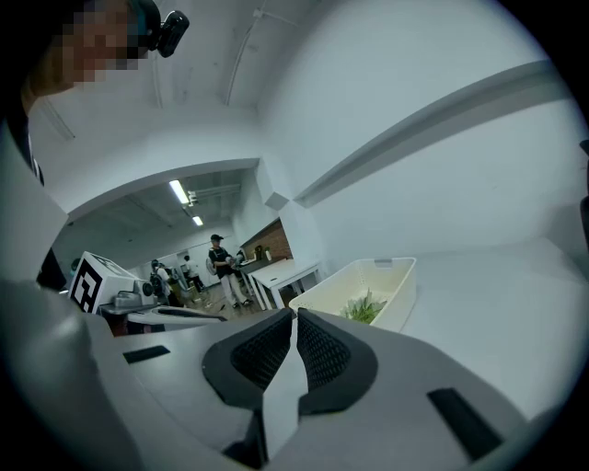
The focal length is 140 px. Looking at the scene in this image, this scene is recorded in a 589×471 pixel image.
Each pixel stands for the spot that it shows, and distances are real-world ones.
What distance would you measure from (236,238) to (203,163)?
4.340 m

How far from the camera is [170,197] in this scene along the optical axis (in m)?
2.934

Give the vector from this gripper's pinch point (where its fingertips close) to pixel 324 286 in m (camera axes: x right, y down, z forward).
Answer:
(0.112, 0.112, 0.355)

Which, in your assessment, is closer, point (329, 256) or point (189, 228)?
point (329, 256)

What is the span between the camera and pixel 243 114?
5.047 ft

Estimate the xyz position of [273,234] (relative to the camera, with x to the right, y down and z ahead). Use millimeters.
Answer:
(-389, -87, 2672)

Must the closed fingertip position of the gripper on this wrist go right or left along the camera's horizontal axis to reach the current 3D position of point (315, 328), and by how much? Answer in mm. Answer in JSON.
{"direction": "right", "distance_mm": 21}

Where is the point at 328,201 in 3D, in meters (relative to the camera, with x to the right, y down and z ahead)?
(0.335, -0.361, 1.321)

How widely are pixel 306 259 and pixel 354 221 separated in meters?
0.742

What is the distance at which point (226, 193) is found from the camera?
3.396 m

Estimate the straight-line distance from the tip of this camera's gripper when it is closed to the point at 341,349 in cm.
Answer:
5.8

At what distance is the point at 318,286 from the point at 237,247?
18.146 ft

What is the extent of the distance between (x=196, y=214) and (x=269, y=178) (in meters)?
4.224

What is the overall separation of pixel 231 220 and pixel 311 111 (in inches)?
205.16

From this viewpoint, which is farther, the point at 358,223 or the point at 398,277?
the point at 358,223

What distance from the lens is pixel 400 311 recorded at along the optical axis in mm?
272

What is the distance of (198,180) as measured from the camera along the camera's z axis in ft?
9.309

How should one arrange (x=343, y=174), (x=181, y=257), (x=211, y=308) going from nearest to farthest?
(x=343, y=174)
(x=211, y=308)
(x=181, y=257)

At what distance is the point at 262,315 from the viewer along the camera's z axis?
9.8 cm

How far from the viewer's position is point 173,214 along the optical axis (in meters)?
3.855

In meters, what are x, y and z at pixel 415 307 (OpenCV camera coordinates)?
(0.374, 0.213, 0.322)

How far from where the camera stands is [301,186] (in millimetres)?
1373

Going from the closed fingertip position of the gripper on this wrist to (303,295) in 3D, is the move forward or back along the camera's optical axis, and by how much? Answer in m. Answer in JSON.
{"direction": "forward", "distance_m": 0.312}

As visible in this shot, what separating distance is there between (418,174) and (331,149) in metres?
0.629

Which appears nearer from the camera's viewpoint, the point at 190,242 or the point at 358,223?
the point at 358,223

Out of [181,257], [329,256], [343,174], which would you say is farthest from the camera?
[181,257]

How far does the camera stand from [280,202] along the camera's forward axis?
5.508 ft
